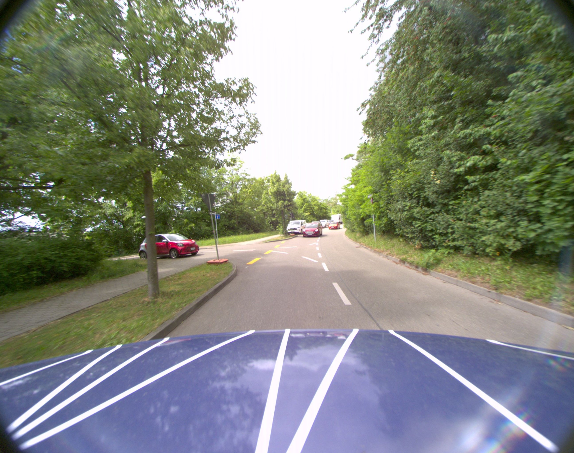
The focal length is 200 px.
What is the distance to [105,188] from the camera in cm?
375

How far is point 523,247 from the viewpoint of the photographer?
3.91 m

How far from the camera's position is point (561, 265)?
356cm

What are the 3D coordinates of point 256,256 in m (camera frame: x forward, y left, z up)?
(11.54, 1.83, -1.56)

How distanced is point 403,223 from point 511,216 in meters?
3.28

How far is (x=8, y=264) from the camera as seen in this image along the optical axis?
5016 mm

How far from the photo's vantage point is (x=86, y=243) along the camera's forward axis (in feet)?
22.6

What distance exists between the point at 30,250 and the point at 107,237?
921 inches

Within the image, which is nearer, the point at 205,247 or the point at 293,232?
the point at 205,247

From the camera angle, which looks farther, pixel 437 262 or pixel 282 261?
pixel 282 261

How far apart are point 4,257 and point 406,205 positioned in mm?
11612

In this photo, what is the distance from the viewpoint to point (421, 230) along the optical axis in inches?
262

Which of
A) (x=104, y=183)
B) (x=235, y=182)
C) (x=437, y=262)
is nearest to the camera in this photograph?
(x=104, y=183)

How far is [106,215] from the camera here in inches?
909

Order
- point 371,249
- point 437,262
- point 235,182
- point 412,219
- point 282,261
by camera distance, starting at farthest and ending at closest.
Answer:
point 235,182, point 371,249, point 282,261, point 412,219, point 437,262

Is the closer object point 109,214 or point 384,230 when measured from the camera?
point 384,230

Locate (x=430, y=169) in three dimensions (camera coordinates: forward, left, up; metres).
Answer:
(6.21, -4.37, 1.81)

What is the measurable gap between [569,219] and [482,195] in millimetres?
1556

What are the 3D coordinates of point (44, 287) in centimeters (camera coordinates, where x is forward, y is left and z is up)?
(565, 682, -165)

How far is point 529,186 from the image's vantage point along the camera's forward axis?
11.6ft

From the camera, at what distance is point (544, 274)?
3793 millimetres

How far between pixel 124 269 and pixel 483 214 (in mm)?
11470

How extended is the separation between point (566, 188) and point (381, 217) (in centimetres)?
728
